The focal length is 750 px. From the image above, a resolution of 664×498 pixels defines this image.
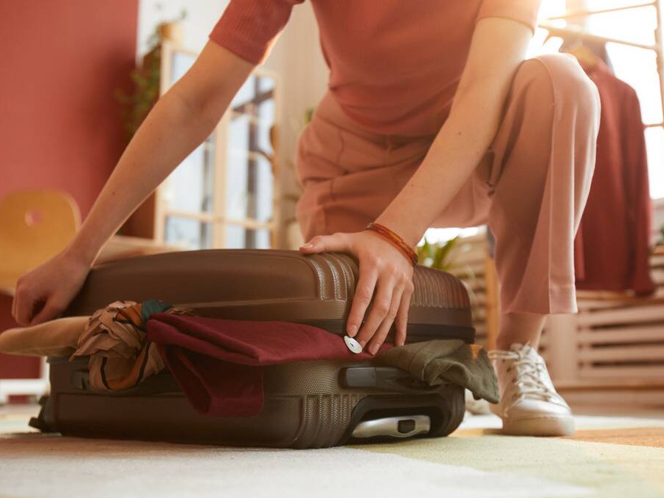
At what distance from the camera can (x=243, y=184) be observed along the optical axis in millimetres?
4198

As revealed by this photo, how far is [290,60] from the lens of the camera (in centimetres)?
495

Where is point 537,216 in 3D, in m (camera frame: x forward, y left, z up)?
(1.06, -0.29, 0.05)

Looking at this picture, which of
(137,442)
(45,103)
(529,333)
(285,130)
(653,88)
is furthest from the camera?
(285,130)

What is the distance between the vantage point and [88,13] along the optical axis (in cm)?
400

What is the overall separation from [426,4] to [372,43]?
10cm

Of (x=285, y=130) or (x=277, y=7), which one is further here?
(x=285, y=130)

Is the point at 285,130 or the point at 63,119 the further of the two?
the point at 285,130

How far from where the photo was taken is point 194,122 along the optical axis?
111cm

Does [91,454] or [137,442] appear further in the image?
[137,442]

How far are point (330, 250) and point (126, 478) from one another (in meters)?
0.36

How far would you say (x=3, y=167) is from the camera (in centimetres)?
365

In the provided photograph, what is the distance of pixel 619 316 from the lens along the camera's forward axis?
2936mm

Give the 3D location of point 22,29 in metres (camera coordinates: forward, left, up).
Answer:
(3.80, 1.52, 1.08)

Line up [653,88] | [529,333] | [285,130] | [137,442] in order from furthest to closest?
[285,130] → [653,88] → [529,333] → [137,442]

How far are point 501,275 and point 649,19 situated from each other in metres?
2.20

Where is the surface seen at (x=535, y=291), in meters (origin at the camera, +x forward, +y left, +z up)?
(1.00, -0.27, -0.06)

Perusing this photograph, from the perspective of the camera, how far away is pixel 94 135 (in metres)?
3.93

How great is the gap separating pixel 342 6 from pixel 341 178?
0.30 metres

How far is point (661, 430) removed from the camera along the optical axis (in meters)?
1.19

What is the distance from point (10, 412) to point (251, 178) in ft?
7.61

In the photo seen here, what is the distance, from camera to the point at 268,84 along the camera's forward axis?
4.35 metres

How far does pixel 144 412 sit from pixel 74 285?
8.7 inches
